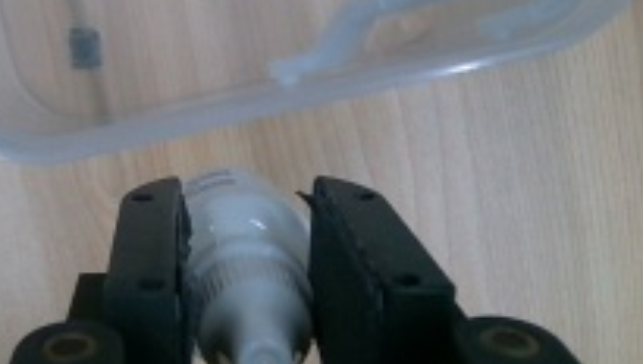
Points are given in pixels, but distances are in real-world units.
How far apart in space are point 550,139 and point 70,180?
0.636ft

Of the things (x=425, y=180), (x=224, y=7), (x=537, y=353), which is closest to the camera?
(x=537, y=353)

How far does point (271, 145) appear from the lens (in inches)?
10.70

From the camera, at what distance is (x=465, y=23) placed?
28.4cm

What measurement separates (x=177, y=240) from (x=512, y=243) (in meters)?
0.234

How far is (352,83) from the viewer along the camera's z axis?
276mm

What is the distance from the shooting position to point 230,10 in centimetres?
26.1

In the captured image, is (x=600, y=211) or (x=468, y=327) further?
(x=600, y=211)

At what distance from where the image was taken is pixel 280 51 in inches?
10.54

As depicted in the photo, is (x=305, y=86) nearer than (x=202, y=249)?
No

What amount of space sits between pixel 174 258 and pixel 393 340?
1.07 inches

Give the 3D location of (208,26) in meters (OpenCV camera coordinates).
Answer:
(-0.044, -0.060, 0.260)

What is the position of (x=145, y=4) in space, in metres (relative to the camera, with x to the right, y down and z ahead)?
(-0.067, -0.068, 0.253)

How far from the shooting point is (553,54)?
294mm

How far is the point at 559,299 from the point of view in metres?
0.309

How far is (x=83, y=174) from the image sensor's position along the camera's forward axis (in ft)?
0.839

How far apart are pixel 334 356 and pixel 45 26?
206 millimetres
